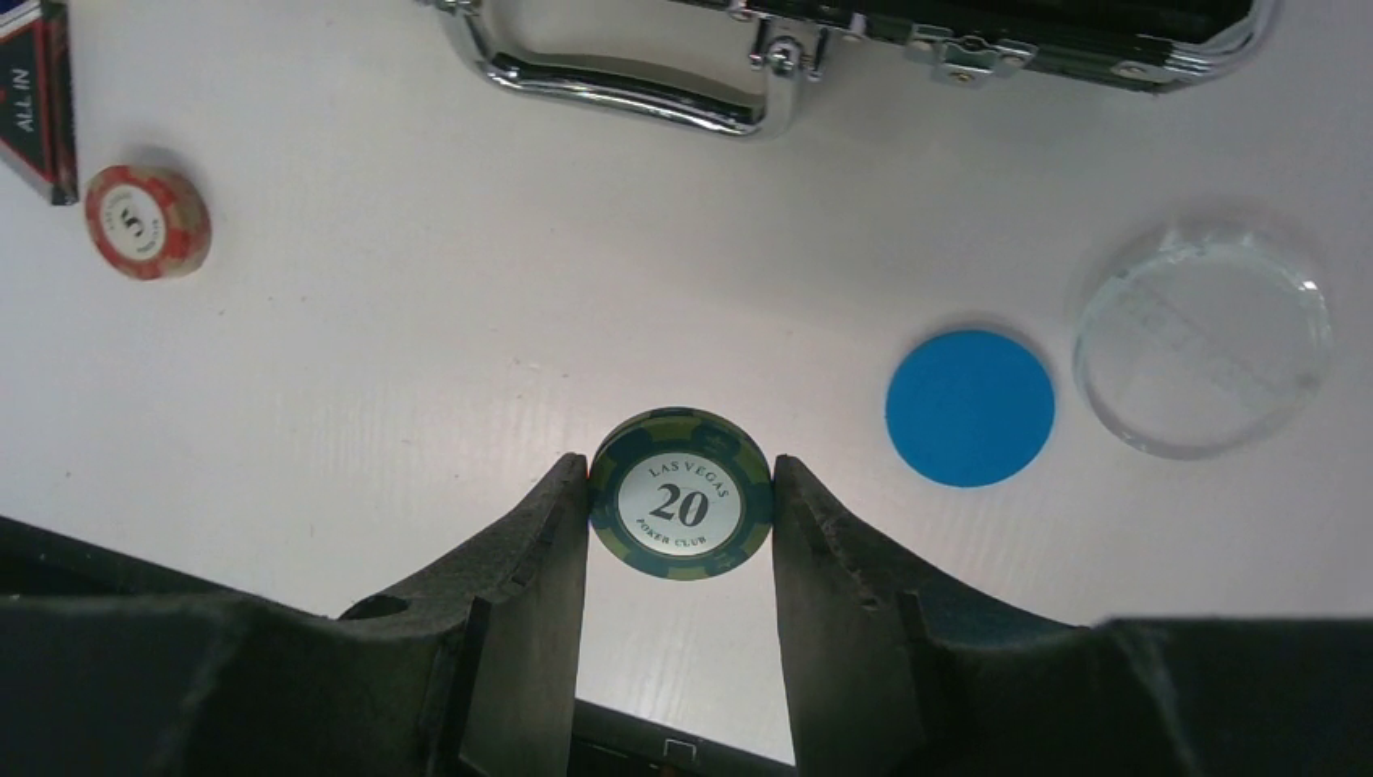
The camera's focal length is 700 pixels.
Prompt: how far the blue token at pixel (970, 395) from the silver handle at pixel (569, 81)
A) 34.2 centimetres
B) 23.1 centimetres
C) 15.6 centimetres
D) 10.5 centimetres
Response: C)

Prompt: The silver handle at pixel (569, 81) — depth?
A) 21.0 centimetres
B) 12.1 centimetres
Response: A)

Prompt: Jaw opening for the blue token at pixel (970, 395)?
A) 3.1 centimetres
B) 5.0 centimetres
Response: B)

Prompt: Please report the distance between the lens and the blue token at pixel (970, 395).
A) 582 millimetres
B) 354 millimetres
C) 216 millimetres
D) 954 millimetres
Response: C)

